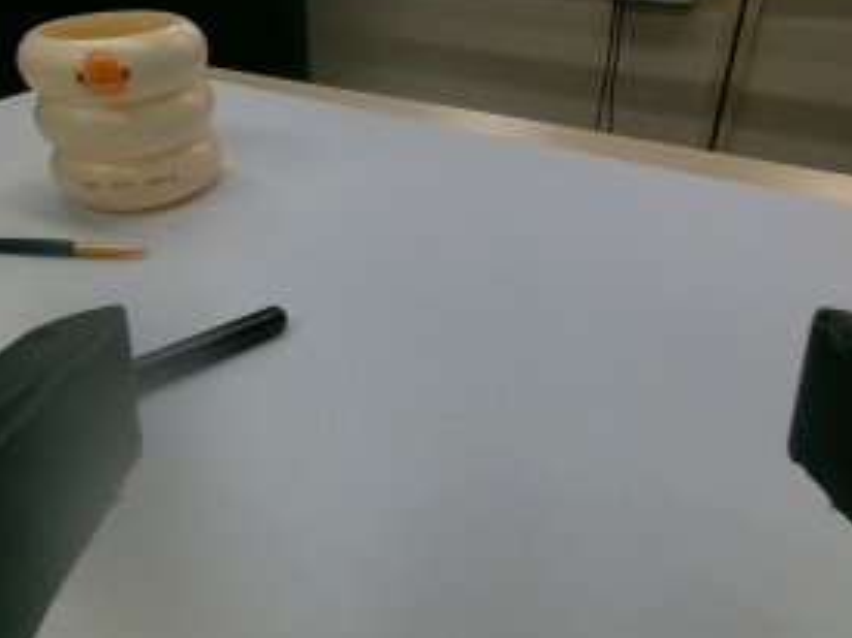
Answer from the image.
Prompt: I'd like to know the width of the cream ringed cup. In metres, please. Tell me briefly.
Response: I'd put it at 0.098 m.

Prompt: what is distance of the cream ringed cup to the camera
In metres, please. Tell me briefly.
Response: Its depth is about 0.361 m.

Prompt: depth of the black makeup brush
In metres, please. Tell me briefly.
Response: 0.274 m or so.

